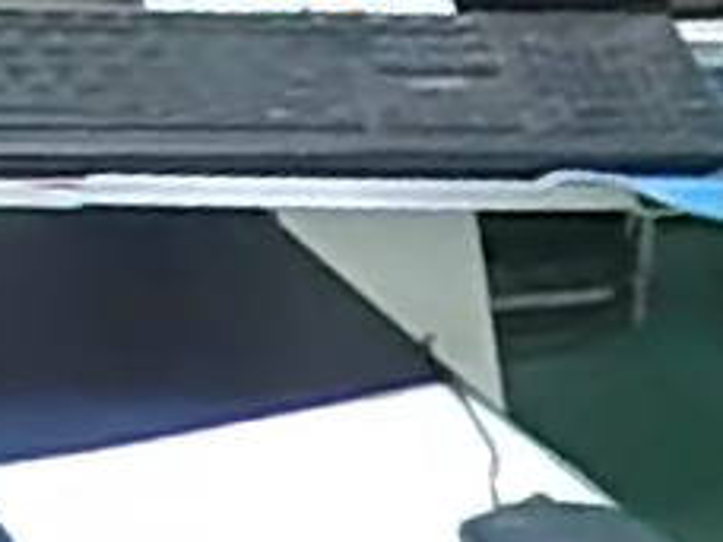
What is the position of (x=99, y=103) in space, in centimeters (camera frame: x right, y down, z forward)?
(-10.2, -6.5, 84.5)

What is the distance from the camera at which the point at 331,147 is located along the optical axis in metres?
0.834

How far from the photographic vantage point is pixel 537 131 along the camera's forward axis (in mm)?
866

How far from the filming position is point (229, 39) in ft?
2.974

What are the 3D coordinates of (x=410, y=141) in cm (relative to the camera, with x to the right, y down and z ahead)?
(1.9, -5.1, 85.0)

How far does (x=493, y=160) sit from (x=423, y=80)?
5.5 centimetres

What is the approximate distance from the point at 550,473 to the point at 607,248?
2119 millimetres

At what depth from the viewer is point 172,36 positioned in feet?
3.021

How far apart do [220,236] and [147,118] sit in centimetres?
5.4

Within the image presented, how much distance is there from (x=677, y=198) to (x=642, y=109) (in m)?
0.053

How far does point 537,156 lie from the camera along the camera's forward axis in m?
0.853

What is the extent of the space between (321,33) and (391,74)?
2.07 inches

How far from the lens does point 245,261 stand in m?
0.860

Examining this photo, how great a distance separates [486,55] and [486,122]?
3.9 cm

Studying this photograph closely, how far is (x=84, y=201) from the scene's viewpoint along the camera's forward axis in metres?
0.826

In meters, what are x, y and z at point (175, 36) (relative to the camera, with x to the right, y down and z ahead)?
(-0.079, -0.099, 0.921)

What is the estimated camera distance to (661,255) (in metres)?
2.915

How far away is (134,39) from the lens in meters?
0.895
